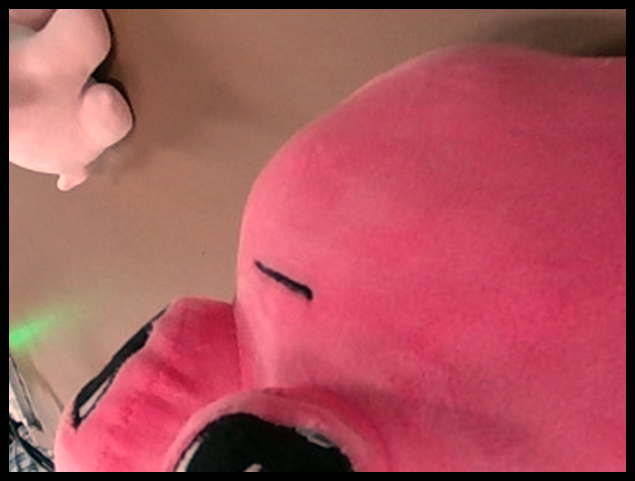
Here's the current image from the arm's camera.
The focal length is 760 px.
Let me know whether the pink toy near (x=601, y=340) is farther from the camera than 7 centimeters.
Yep
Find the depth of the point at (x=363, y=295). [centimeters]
15.6 centimeters
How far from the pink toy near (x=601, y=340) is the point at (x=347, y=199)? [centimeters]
5.9 centimeters
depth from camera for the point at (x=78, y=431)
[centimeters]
15.9 centimeters
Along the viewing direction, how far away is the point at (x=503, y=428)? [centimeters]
14.9 centimeters
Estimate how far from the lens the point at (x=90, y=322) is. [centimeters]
78.1 centimeters
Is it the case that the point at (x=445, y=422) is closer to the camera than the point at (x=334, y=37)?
Yep
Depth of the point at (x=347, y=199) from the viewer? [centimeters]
16.4 centimeters
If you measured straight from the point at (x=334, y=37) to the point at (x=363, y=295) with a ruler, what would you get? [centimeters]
20.9 centimeters
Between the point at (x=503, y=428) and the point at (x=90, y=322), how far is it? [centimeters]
69.1 centimeters
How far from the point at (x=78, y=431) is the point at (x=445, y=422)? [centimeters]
7.8 centimeters
